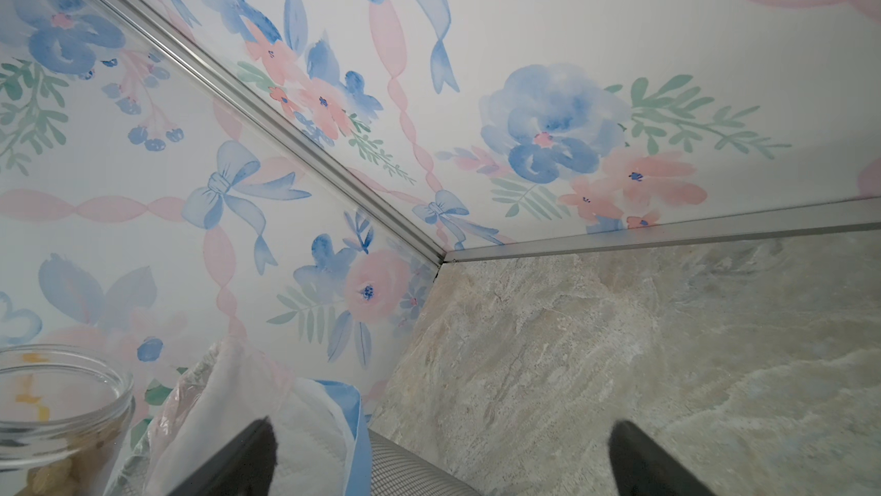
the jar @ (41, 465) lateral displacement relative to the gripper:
left: 9 inches
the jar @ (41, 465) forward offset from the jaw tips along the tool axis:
2 inches
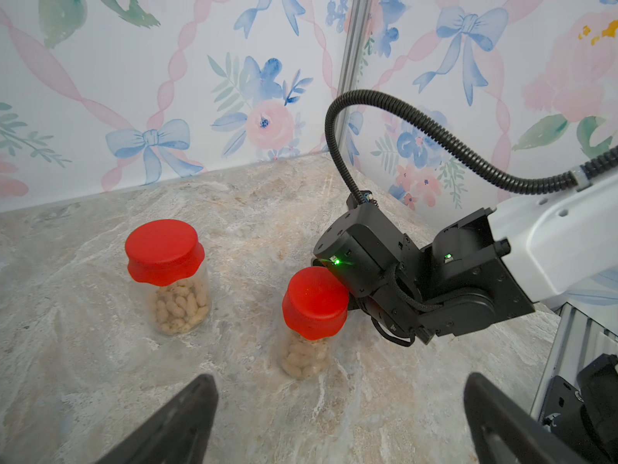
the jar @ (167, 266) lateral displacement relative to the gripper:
left: 7 inches
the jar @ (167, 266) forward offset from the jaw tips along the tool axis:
6 inches
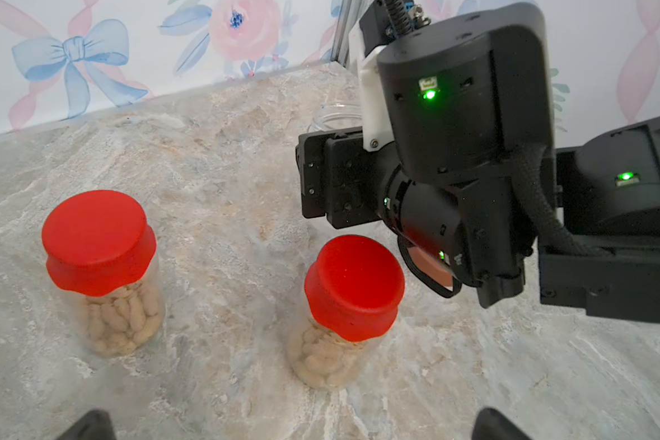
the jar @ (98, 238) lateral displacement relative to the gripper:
left: 5 inches
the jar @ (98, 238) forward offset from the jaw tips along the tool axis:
6 inches
